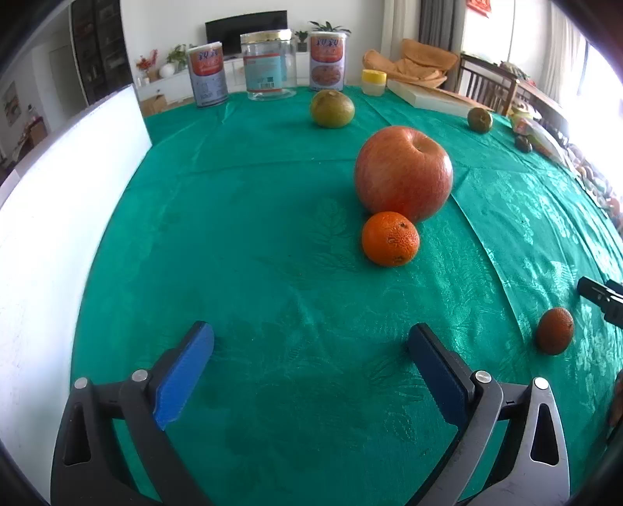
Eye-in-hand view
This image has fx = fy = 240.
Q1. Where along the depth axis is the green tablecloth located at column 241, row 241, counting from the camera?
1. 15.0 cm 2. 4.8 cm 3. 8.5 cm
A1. 1

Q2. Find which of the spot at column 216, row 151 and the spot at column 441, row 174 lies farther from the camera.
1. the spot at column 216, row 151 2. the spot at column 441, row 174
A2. 1

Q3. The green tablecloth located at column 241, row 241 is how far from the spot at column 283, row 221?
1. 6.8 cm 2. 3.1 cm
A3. 2

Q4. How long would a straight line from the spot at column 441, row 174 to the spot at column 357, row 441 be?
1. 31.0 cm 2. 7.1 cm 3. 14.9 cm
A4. 3

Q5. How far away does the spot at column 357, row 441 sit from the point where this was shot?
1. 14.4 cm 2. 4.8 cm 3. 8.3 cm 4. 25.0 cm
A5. 3

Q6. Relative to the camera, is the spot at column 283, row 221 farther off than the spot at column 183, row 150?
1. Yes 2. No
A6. 2

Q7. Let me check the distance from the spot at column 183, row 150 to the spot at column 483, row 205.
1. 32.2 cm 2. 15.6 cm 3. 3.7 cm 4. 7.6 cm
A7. 1

